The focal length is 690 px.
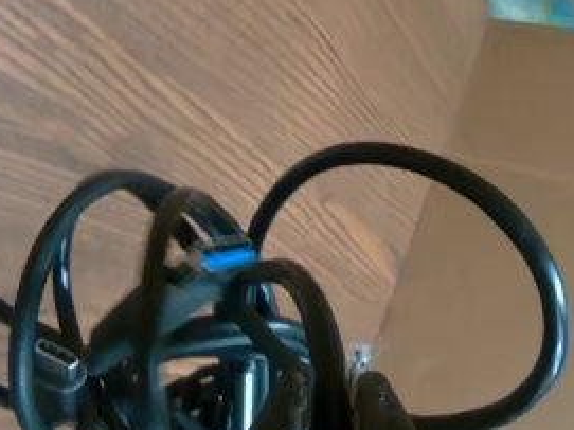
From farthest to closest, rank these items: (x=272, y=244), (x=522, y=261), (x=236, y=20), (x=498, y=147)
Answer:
(x=498, y=147)
(x=522, y=261)
(x=272, y=244)
(x=236, y=20)

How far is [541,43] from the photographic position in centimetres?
90.5

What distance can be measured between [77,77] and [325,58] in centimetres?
26.9

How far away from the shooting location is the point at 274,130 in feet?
1.914

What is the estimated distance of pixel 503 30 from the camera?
36.70 inches

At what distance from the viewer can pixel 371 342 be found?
0.877 metres

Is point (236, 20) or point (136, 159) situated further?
point (236, 20)

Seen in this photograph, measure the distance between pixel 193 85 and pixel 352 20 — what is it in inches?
8.57

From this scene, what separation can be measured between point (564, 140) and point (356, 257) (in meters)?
0.318

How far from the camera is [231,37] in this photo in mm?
505

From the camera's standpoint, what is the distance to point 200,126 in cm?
50.6

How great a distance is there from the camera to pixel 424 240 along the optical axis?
35.25 inches

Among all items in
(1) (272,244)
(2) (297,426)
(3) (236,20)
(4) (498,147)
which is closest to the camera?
(2) (297,426)

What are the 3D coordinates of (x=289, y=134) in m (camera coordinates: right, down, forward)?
(0.003, -0.071, 0.604)

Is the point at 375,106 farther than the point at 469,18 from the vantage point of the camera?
No

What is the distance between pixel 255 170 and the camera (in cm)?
57.6

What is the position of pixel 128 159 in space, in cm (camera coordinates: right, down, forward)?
(-10.2, -3.6, 45.6)

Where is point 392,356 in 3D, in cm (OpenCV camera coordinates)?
(13.4, 17.7, 87.1)

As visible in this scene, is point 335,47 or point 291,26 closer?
point 291,26

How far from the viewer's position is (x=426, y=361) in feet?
2.795

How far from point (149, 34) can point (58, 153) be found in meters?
0.096

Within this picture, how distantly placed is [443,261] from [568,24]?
365mm

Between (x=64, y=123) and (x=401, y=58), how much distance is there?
437 millimetres
